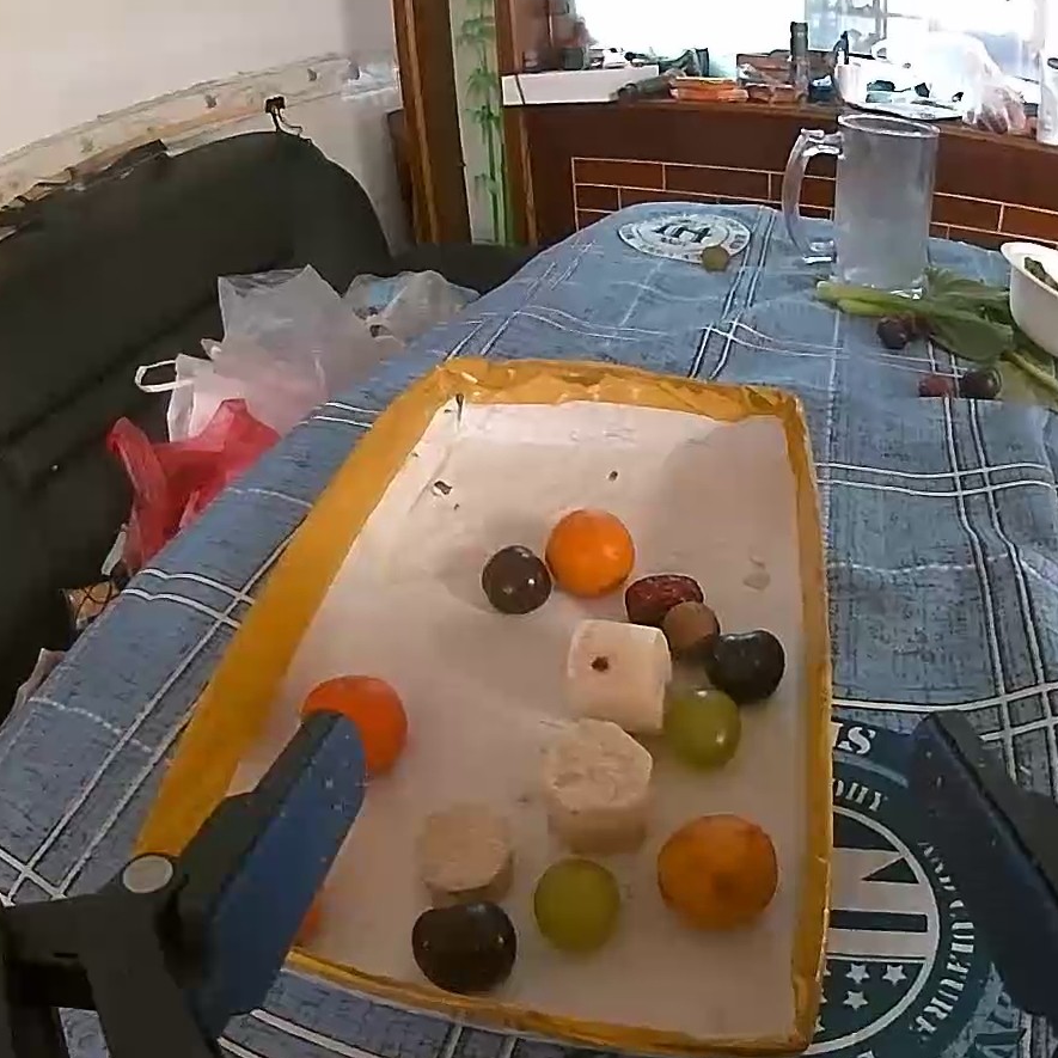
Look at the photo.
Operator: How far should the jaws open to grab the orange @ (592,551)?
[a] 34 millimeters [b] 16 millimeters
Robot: [a] 34 millimeters
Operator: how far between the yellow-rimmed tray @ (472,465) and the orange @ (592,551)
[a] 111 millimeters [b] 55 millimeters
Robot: [a] 111 millimeters
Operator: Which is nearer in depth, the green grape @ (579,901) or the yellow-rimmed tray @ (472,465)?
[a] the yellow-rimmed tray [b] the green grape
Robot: [b] the green grape
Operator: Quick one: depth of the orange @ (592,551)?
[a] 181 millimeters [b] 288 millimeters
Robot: [b] 288 millimeters
